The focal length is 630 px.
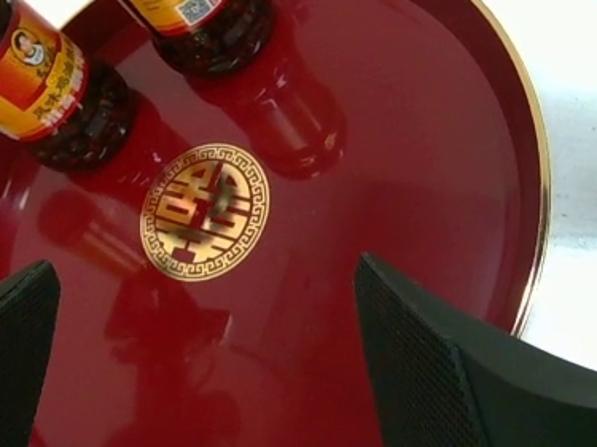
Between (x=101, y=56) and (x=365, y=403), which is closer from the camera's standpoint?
(x=365, y=403)

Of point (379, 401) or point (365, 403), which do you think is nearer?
point (379, 401)

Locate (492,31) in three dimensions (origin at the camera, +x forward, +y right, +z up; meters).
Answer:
(0.252, 0.076, 0.076)

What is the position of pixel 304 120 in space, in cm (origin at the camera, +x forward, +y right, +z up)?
(29.6, 0.2, 4.9)

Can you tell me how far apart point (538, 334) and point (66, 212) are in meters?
0.237

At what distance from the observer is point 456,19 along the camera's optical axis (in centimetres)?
27.4

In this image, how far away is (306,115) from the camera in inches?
11.70

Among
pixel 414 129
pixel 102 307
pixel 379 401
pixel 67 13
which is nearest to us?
pixel 379 401

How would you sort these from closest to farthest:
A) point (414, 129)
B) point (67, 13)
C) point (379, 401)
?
point (379, 401), point (414, 129), point (67, 13)

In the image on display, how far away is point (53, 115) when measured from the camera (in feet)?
0.944

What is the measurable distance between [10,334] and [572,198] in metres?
0.208

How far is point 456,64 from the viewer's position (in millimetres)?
277

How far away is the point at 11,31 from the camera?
253 millimetres

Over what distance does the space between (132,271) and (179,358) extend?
0.052 meters

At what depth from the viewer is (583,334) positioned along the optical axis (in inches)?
9.08

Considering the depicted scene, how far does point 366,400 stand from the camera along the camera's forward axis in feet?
0.803

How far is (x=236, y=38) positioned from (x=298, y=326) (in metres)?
0.140

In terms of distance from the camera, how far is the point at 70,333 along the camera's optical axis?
30.3 cm

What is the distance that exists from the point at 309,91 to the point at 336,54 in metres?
0.022

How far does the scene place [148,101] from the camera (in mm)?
337

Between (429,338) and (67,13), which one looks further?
(67,13)

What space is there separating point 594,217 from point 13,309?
0.207 meters

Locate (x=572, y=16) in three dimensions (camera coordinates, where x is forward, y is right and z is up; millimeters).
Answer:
(271, 114, 87)
